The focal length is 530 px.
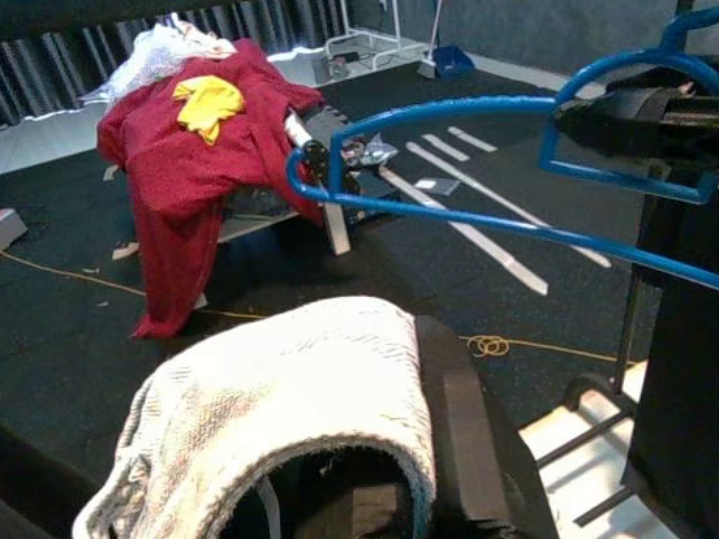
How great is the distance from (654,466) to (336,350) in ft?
2.806

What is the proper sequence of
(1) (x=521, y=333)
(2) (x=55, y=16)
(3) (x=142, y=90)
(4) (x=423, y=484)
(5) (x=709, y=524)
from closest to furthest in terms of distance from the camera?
(4) (x=423, y=484)
(2) (x=55, y=16)
(5) (x=709, y=524)
(1) (x=521, y=333)
(3) (x=142, y=90)

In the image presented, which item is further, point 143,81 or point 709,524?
point 143,81

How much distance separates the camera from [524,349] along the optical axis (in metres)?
1.166

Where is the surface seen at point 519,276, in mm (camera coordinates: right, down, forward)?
(414, 19, 1364)

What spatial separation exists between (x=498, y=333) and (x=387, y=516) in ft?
3.942

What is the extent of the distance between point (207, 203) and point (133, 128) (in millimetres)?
341

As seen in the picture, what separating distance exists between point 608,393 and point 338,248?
2.756 ft

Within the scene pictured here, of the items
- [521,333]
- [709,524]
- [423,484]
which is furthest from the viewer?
[521,333]

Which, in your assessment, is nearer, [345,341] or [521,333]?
[345,341]

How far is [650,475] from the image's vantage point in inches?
30.43

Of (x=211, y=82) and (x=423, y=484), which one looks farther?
(x=211, y=82)

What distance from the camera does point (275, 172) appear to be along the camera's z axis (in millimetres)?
1211

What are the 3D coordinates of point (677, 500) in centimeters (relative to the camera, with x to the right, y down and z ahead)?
(44.9, 32.6, 73.5)

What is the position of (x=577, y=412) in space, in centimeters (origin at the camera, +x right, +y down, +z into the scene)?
(43.1, 28.2, 103.3)

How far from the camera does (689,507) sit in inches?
28.30

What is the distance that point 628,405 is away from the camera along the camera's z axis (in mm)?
896

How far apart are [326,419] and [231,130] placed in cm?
130.2

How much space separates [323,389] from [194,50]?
5.422 feet

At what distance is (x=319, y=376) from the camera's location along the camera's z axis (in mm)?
70

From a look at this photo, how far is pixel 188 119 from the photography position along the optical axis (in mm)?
1291

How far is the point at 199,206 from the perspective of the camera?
116.8 cm

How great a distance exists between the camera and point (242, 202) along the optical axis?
1.433 meters
